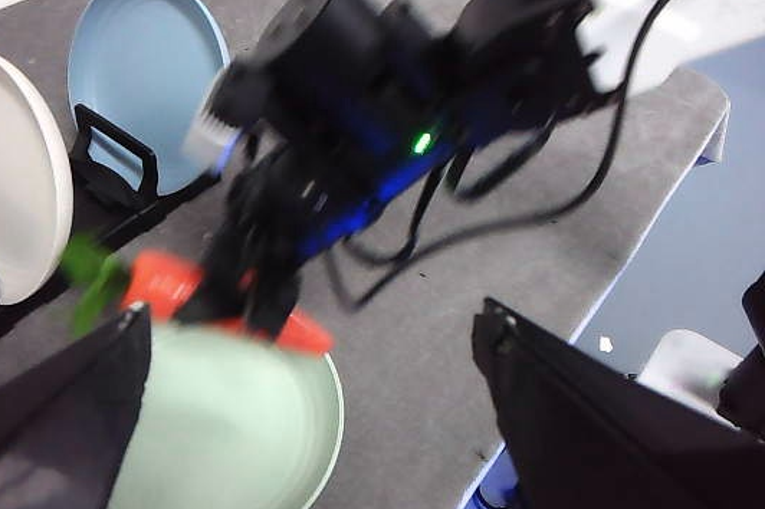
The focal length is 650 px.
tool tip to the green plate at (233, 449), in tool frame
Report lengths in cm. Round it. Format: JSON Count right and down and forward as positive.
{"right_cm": -6, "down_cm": 26, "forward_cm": 26}
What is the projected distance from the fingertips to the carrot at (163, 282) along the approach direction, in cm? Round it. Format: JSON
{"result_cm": 21}
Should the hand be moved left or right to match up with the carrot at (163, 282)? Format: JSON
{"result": "left"}
